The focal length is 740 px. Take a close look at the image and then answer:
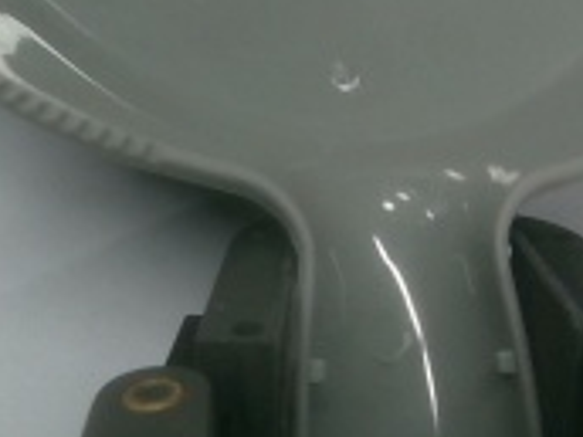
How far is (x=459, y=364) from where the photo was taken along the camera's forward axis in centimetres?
8.4

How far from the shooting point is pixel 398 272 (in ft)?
0.297

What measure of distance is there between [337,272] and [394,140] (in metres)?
0.035

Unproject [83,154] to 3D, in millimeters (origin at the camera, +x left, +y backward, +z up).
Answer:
(33, -121, 10)

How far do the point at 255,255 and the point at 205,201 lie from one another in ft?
0.063

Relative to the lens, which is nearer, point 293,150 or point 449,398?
point 449,398

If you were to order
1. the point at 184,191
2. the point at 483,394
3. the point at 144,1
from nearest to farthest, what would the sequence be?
the point at 483,394, the point at 184,191, the point at 144,1

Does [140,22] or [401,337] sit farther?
[140,22]

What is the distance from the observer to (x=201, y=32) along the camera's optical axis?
5.02 inches

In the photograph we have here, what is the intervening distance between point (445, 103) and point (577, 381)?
0.067 m

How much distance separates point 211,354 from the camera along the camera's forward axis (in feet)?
0.238

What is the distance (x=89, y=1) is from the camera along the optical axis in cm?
12.6

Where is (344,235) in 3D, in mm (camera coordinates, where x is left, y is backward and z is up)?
(-7, -94, -2)

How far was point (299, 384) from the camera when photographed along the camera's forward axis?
8.4 cm

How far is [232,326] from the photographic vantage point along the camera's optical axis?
2.96 inches

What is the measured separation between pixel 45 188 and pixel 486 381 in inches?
3.07

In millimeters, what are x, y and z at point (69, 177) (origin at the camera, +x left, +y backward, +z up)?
(37, -123, 7)

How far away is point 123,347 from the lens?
4.48 inches

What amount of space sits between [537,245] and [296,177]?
0.034 metres

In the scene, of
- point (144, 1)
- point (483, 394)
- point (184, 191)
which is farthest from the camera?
point (144, 1)

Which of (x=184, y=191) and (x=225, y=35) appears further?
(x=225, y=35)

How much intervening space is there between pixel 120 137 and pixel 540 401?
0.193 ft

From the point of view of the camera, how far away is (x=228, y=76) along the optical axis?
0.408ft
